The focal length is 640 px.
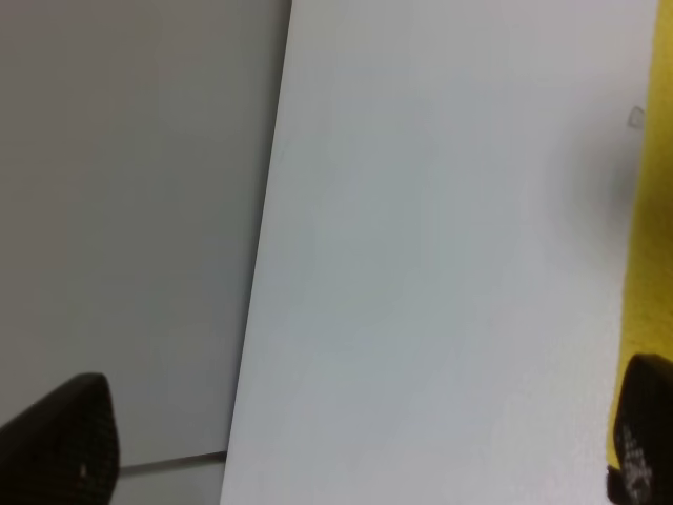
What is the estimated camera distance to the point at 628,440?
12.0cm

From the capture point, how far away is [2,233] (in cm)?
36.4

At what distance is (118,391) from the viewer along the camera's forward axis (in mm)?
422

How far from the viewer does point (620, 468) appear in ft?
0.411

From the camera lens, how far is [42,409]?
104 millimetres

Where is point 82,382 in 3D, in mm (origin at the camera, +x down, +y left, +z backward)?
(22, 47, -115)

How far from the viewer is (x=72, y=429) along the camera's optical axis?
10.6 centimetres

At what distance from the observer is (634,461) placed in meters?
0.118

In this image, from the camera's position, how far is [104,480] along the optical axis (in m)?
0.118

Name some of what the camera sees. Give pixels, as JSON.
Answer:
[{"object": "towel", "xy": [654, 211]}]
